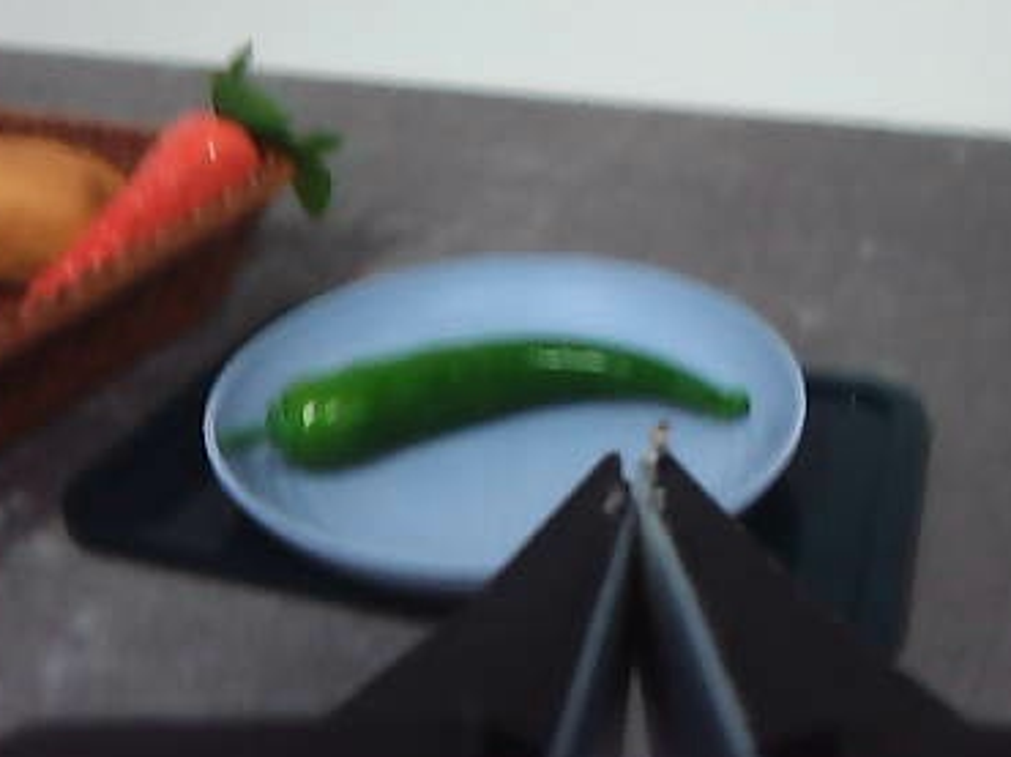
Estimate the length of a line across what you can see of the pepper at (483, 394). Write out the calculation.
True size ≈ 14.3 cm
Opposite edges: (266, 420), (684, 370)
Apparent size = sqrt((684 - 266)^2 + (420 - 370)^2) = 421 px
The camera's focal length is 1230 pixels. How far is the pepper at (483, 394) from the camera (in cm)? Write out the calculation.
Distance from the camera = focal length * true size / apparent size = 1230 * 14.3 / 421 = 41.8 cm
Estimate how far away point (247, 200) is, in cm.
49.7
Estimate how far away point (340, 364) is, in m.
0.458
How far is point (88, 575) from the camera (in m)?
0.376
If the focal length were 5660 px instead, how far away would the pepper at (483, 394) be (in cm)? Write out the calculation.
Distance from the camera = focal length * true size / apparent size = 5660 * 14.3 / 421 = 192.3 cm
